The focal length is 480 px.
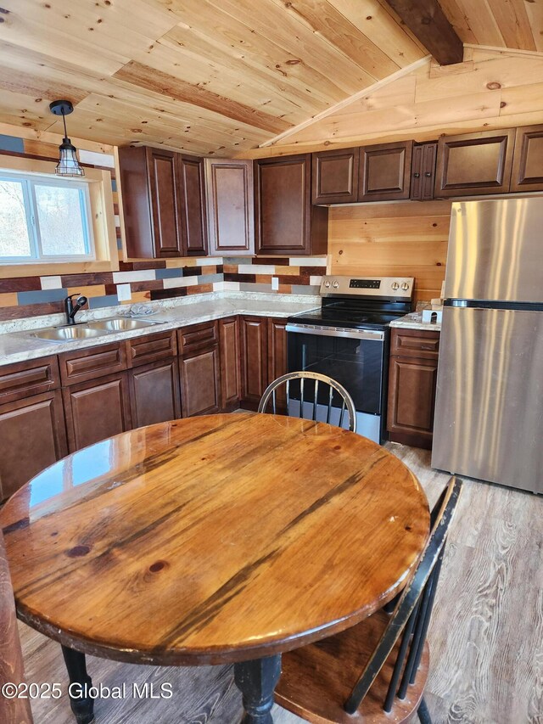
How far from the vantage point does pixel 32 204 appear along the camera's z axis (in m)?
2.98

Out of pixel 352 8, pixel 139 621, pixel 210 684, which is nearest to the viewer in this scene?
pixel 139 621

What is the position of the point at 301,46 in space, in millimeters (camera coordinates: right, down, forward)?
(170, -1780, 2717)

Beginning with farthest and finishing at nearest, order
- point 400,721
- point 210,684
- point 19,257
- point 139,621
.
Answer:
point 19,257
point 210,684
point 400,721
point 139,621

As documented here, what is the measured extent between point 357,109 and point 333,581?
3531 millimetres

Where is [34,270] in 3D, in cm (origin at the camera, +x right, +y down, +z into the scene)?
(-146, -57, 297)

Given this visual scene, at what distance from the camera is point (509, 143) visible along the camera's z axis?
9.40 ft

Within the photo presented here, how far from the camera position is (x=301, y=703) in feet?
3.41

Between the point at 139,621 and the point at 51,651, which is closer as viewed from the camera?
the point at 139,621

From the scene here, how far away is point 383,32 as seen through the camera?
2799 mm

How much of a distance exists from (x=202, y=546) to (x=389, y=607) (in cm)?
62

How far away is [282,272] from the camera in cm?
423

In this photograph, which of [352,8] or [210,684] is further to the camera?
[352,8]

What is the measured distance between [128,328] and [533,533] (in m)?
2.54

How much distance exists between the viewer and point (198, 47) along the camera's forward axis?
249 cm

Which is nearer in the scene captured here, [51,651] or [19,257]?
[51,651]

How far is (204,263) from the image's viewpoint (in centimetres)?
435

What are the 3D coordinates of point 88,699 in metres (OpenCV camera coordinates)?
(-0.55, 1.01, 1.44)

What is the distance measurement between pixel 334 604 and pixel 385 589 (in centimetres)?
11

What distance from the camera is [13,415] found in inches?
95.0

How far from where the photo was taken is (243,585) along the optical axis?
939 millimetres

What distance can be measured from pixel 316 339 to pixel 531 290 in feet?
4.72

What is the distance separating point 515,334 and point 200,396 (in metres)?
2.19
